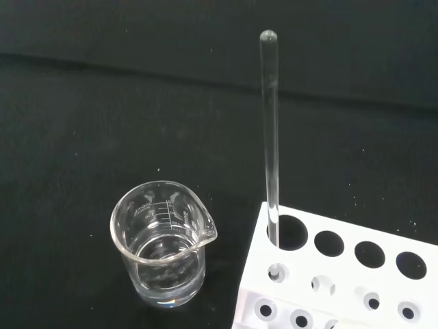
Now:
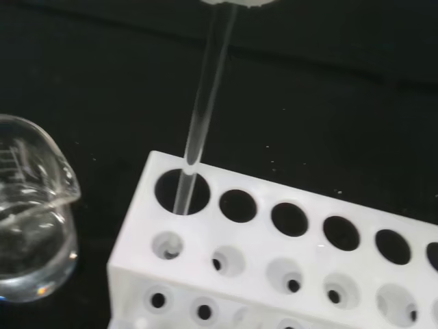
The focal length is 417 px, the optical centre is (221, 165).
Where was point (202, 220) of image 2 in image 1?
[302, 254]
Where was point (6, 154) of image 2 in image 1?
[162, 204]
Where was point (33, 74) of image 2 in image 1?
[163, 131]
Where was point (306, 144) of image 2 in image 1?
[384, 182]
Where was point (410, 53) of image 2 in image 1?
out of view
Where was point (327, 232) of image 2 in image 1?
[399, 265]
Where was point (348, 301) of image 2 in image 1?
[418, 317]
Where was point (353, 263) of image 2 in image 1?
[420, 289]
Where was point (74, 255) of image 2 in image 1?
[204, 273]
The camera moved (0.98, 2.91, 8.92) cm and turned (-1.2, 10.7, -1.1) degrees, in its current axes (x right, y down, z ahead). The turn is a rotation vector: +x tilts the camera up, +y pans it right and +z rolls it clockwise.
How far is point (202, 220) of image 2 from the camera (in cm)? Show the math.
Match in image 1: (302, 254)
Lens distortion: small
Without the rotation = (302, 254) rotated by (1.2, -10.7, 1.1) degrees = (221, 244)
Disparity in y = 244 - 220 = 24 px
Pixels from centre = 244 - 165 = 79 px
Depth = (focal length · move down - pixels from centre · move ahead) / disparity = (417 · 2.91 - 79 · 8.92) / 24 = (1213.47 - 704.68) / 24 = 508.79 / 24 = 21.2 cm
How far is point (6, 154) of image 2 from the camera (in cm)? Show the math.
Match in image 1: (162, 204)
Lens distortion: small
Without the rotation = (162, 204) rotated by (1.2, -10.7, 1.1) degrees = (79, 195)
Disparity in x = 79 - 6 = 73 px
Pixels from centre = 79 - 221 = -142 px
Depth = (focal length · move right - pixels from centre · move ahead) / disparity = (417 · 0.98 - (-142) · 8.92) / 73 = (408.66 - (-1266.64)) / 73 = 1675.3 / 73 = 22.9 cm
